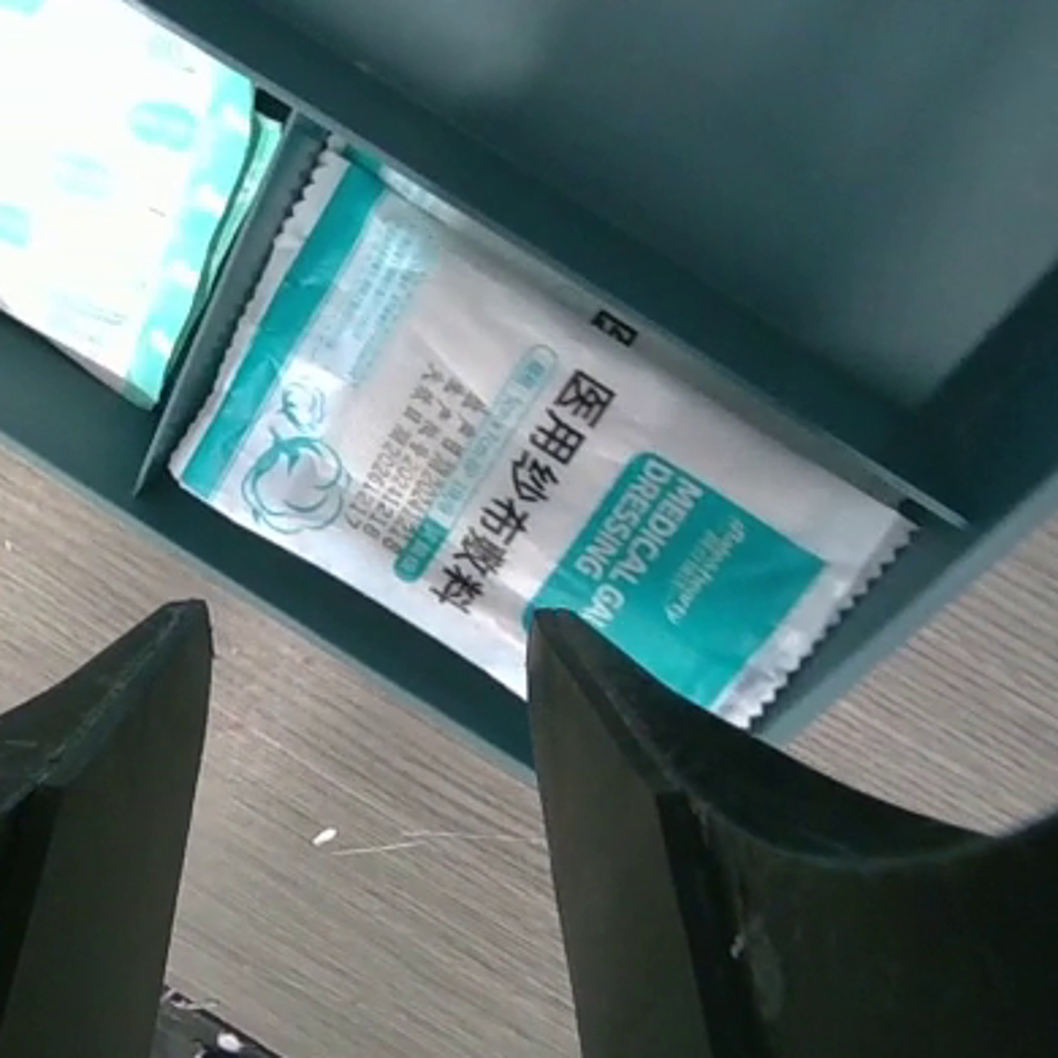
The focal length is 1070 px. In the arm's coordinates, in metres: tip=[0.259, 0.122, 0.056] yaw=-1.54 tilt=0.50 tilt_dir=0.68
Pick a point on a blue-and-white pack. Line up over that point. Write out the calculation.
Blue-and-white pack: pixel (454, 435)
Spot straight below the gripper: (415, 547)
Error right in the picture ≈ 0.005 m
Error up in the picture ≈ 0.018 m
Picture right, in the arm's axes = (cos(yaw), sin(yaw)) = (cos(-1.54), sin(-1.54)) = (0.031, -1.000)
Picture up, in the arm's axes = (-sin(yaw), cos(yaw)) = (1.000, 0.031)
Move = error right · picture right + error up · picture up = 0.005 · (0.031, -1.000) + 0.018 · (1.000, 0.031) = (0.018, -0.004) m
Target = tip + move = (0.259, 0.122) + (0.018, -0.004) = (0.277, 0.118) m
Length of the move = √(0.018² + (-0.004)²) = 0.018 m
Lined up already (within 0.02 m)? 0.018 < 0.02, so yes
